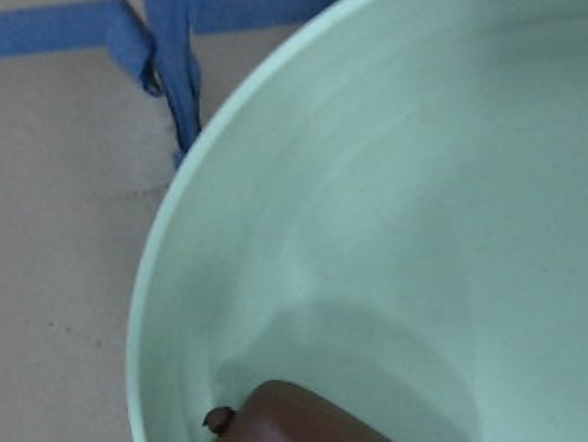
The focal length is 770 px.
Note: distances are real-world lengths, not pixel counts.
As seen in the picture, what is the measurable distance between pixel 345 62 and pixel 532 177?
0.051m

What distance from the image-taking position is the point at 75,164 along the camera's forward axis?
188 millimetres

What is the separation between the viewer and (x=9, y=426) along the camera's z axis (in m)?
0.212

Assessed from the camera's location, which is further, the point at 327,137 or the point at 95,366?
the point at 95,366

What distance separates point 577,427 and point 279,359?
3.00 inches

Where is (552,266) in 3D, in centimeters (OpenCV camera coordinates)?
(6.0, 1.0, 17.8)

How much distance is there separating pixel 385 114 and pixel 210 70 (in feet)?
0.136

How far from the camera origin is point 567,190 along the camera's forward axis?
0.173 meters

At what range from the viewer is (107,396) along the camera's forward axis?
8.11 inches

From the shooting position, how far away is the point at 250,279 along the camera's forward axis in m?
0.183

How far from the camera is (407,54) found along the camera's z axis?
0.159m

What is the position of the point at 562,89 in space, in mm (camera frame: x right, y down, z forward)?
(57, -28, 165)

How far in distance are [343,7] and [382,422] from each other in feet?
0.339

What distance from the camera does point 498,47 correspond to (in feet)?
0.527

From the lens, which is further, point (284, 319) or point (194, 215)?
point (284, 319)

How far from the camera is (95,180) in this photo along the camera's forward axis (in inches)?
7.43

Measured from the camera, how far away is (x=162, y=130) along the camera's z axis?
0.183 metres

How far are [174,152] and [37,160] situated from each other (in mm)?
34

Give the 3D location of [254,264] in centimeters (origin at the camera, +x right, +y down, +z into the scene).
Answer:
(-0.9, 1.0, 18.1)

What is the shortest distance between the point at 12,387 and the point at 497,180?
138 millimetres

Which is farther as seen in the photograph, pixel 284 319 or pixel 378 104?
pixel 284 319
